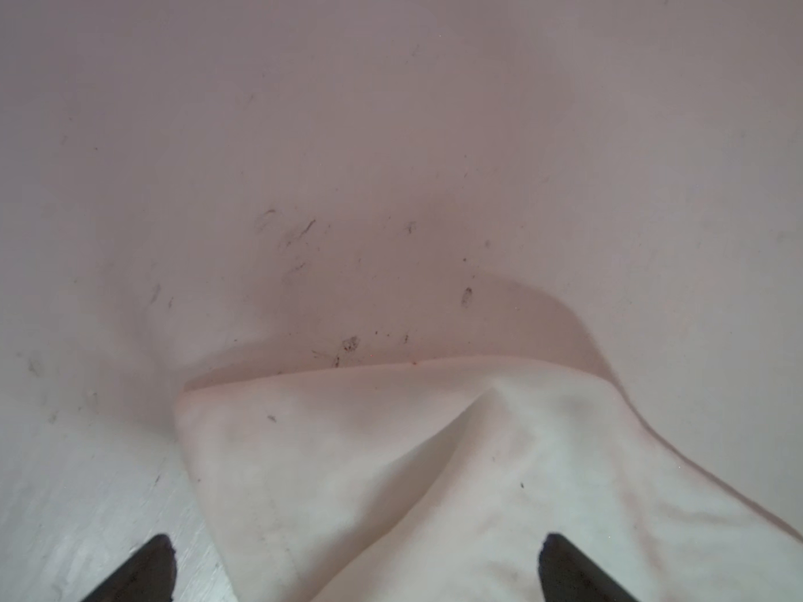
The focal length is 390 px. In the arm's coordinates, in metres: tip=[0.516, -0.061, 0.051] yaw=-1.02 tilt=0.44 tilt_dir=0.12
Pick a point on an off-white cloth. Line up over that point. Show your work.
Off-white cloth: at (386, 485)
Spot straight below the gripper: (330, 495)
Gap right in the image ≈ 0.019 m
Gap up in the image ≈ 0.002 m
Image right, in the arm's axes = (cos(yaw), sin(yaw)) = (cos(-1.02), sin(-1.02)) = (0.523, -0.852)
Image up, in the arm's axes = (-sin(yaw), cos(yaw)) = (0.852, 0.523)
Move = gap right · image right + gap up · image up = 0.019 · (0.523, -0.852) + 0.002 · (0.852, 0.523) = (0.012, -0.015) m
Target = tip + move = (0.516, -0.061) + (0.012, -0.015) = (0.528, -0.076) m
Distance to move = √(0.012² + (-0.015)²) = 0.019 m
Lined up before the move (within 0.02 m)? 0.019 < 0.02, so yes
